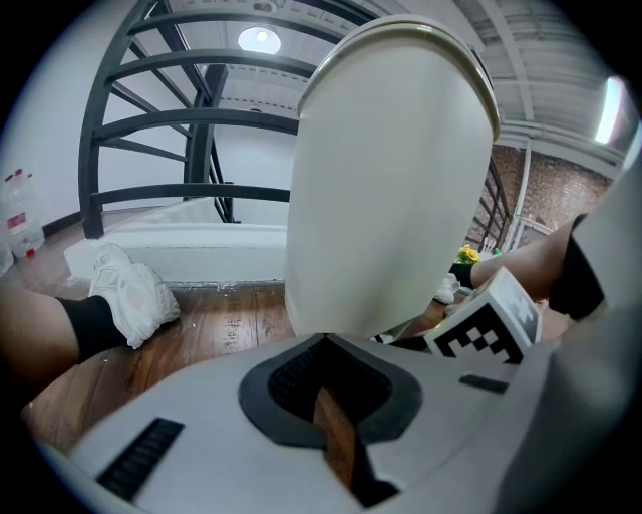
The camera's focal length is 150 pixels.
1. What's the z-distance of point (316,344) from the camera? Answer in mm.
91 millimeters
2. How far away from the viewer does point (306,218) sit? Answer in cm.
17.1 centimeters
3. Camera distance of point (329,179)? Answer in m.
0.138 meters
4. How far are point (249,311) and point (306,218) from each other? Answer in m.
0.216 meters
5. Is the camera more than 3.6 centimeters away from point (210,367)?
yep
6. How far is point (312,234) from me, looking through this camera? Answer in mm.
161 millimeters
